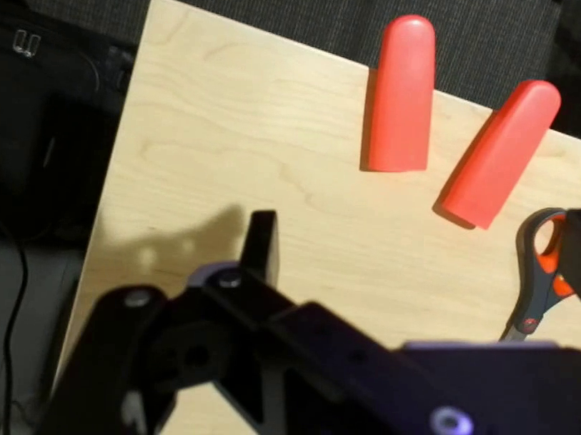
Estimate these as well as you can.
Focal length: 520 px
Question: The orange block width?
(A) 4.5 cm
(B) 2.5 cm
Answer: (A)

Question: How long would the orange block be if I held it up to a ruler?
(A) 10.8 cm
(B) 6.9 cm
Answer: (A)

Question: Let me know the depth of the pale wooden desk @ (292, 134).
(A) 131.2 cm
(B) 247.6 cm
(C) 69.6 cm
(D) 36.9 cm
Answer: (D)

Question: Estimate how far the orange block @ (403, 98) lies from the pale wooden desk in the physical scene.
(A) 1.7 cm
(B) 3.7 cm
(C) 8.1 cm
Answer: (C)

